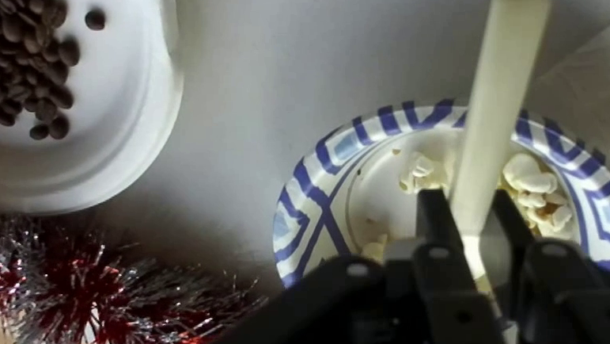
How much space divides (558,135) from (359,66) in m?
0.083

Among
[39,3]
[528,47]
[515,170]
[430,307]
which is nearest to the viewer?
[430,307]

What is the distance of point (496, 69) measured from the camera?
0.127 meters

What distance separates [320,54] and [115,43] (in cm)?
8.9

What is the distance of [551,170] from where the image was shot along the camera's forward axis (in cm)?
22.5

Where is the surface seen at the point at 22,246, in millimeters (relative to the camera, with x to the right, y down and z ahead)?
(-135, 36, 295)

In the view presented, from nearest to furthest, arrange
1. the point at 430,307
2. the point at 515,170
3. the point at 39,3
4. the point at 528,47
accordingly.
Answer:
the point at 430,307
the point at 528,47
the point at 515,170
the point at 39,3

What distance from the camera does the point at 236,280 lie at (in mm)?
315

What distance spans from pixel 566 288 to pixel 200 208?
8.46 inches

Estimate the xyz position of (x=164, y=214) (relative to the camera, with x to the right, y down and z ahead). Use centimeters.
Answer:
(-7.1, 2.1, 30.5)

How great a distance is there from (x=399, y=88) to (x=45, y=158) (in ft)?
0.573

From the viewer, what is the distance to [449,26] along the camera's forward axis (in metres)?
0.214

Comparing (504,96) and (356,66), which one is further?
(356,66)

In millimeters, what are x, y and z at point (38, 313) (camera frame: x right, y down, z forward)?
(-128, 68, 297)

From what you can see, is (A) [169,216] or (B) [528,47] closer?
(B) [528,47]

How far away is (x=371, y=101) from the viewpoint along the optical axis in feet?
0.787

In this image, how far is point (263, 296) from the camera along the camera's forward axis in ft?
1.015

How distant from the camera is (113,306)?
29.7 cm

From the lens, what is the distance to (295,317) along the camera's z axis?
10.6 cm

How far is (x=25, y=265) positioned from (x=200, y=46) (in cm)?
13.9

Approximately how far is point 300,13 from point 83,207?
5.65 inches

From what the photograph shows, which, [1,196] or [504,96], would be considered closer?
[504,96]

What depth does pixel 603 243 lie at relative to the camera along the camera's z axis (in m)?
0.214
